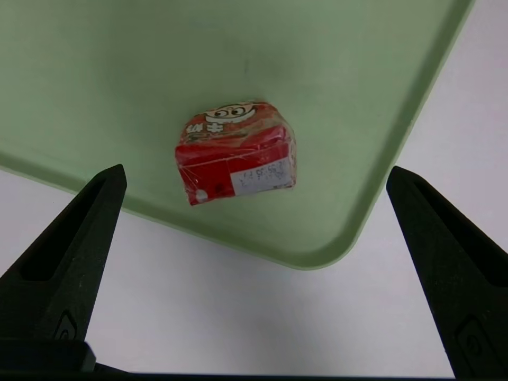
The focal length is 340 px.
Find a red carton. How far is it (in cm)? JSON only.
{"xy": [235, 150], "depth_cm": 13.4}
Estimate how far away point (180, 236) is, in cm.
24.8
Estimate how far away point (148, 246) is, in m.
0.251
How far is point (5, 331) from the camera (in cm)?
6.2
